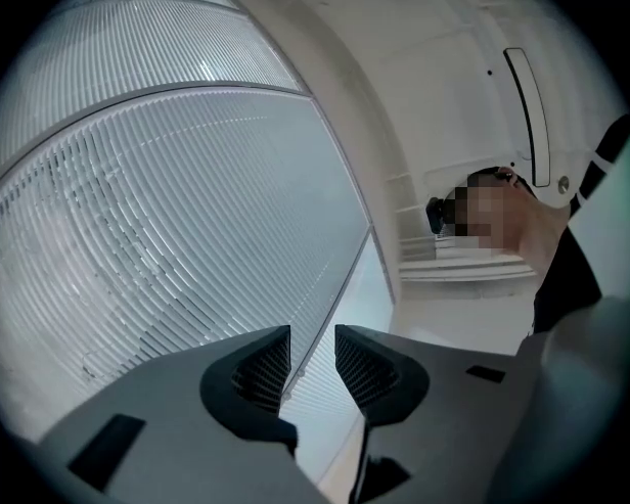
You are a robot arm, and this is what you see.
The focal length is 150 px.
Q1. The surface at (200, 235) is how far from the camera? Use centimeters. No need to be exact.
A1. In camera coordinates, the surface at (200, 235) has a depth of 31 centimeters.

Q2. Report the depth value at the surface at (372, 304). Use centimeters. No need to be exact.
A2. The surface at (372, 304) has a depth from the camera of 97 centimeters.

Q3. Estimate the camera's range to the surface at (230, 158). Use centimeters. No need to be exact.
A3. Looking through the camera, the surface at (230, 158) is about 37 centimeters away.

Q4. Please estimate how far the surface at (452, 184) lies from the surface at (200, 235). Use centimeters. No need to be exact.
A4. The distance separating the surface at (452, 184) and the surface at (200, 235) is roughly 203 centimeters.

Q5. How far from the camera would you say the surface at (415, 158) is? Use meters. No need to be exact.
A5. Relative to the camera, the surface at (415, 158) sits at a depth of 1.29 meters.

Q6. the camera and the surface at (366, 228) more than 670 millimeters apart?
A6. Yes.

